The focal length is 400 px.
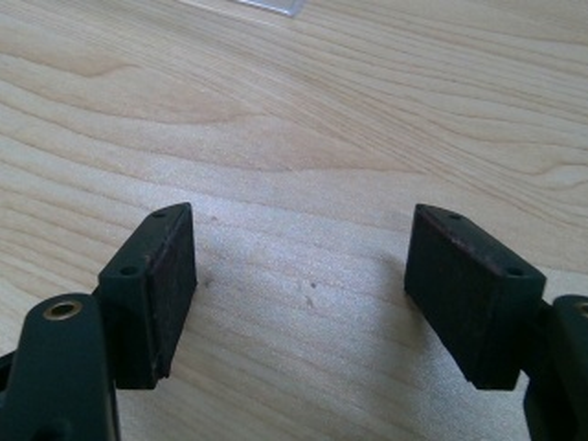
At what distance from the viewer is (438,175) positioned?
130 mm

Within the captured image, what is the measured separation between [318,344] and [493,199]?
0.235 feet

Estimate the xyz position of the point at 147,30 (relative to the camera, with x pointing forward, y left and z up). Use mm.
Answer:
(156, 58, 76)

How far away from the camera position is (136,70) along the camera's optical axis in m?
0.14

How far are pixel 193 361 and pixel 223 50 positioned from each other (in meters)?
0.11

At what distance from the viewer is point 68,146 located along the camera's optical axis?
0.13 m

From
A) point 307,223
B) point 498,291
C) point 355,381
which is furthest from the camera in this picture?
point 307,223

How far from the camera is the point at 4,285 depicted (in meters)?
0.10

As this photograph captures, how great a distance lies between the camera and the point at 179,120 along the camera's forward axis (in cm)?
13.5

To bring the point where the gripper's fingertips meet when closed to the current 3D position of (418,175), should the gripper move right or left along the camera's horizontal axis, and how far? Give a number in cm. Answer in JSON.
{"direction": "right", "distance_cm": 3.7}

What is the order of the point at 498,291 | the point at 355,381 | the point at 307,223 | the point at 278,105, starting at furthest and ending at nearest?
the point at 278,105 → the point at 307,223 → the point at 355,381 → the point at 498,291

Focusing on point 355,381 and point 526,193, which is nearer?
point 355,381

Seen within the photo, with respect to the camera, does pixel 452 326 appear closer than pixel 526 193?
Yes

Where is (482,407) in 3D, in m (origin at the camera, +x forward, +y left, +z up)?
(0.098, -0.045, -0.045)

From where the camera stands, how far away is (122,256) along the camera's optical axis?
6.8 cm

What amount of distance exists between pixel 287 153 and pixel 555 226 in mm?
84

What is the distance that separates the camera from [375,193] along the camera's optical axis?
12.5 centimetres

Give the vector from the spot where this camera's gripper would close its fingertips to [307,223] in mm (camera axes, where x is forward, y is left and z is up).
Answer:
(6, -2, 6)

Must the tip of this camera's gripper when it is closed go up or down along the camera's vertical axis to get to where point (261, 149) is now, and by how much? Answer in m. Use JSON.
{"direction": "up", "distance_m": 0.030}

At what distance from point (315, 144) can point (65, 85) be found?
9.3 cm

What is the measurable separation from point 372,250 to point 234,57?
9.1 centimetres

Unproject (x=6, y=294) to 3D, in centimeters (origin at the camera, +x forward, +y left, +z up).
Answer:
(10.3, 7.8, -2.0)

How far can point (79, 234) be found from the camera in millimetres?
112

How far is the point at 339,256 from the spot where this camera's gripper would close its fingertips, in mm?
12

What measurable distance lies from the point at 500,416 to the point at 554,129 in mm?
99

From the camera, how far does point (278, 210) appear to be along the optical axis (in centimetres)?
12.0

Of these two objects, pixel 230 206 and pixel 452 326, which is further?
pixel 230 206
